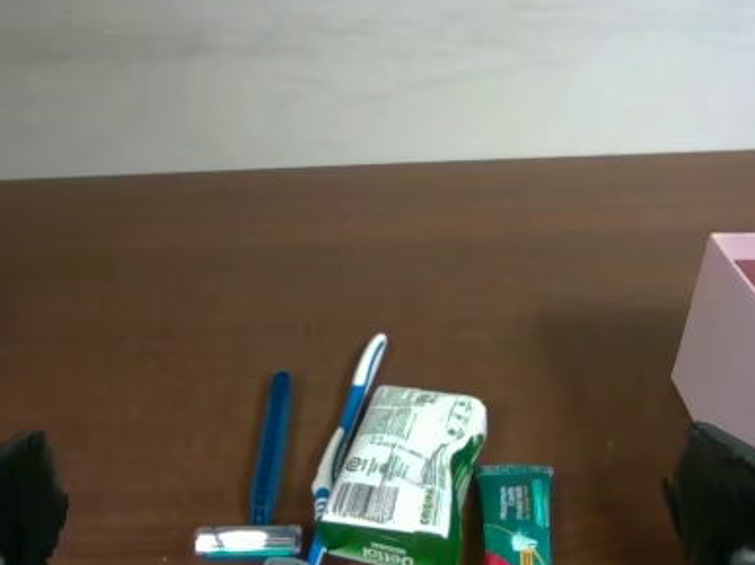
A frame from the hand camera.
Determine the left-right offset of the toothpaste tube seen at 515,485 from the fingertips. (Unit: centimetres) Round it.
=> 6 right
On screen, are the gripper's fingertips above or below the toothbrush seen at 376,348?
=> below
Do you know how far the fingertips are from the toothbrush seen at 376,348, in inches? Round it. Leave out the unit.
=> 11
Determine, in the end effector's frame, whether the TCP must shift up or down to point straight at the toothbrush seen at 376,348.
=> down
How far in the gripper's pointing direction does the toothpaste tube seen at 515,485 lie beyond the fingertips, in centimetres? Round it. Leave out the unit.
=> 13
